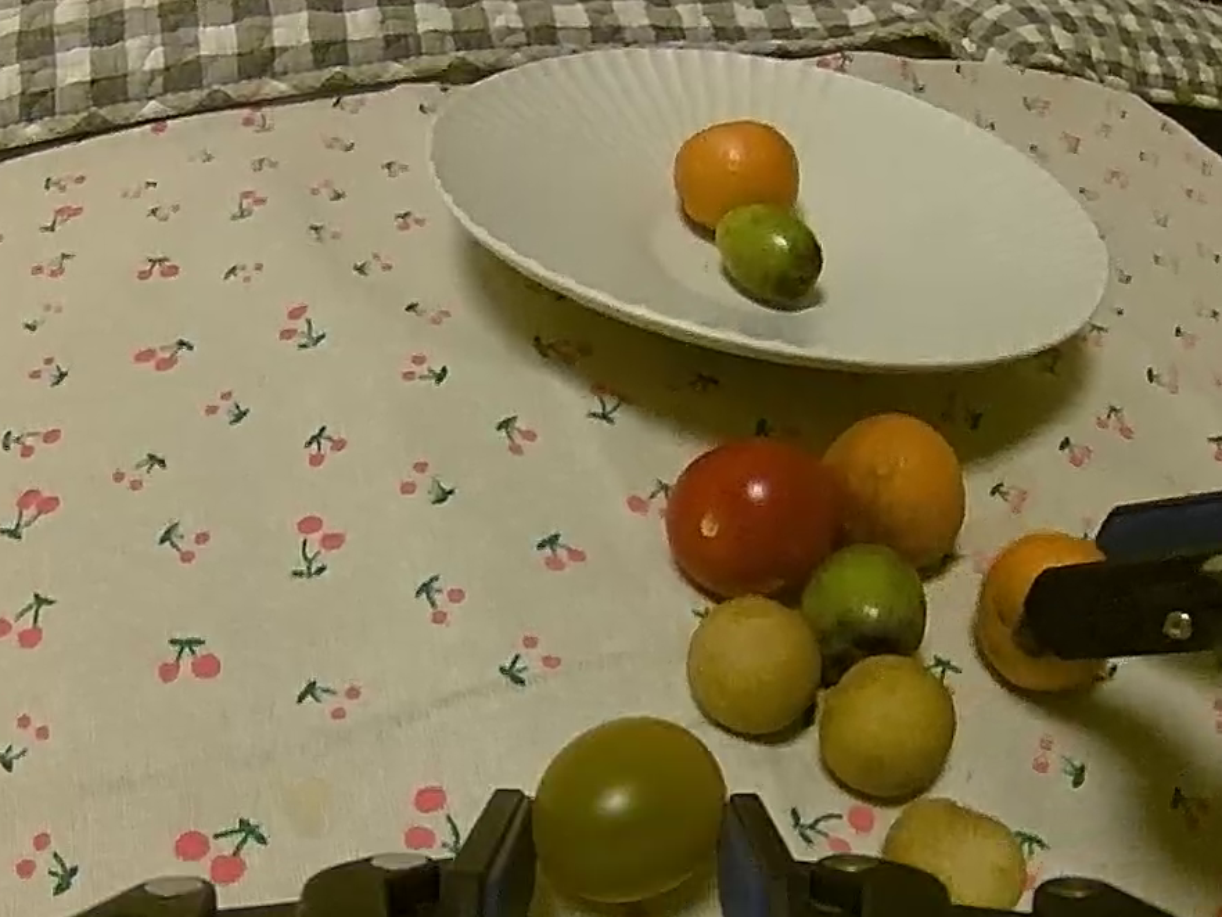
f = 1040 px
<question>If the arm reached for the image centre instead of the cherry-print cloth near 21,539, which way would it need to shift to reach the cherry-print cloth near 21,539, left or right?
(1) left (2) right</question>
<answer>1</answer>
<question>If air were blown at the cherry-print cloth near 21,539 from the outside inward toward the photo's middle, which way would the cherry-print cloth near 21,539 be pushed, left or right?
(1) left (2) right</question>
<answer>2</answer>
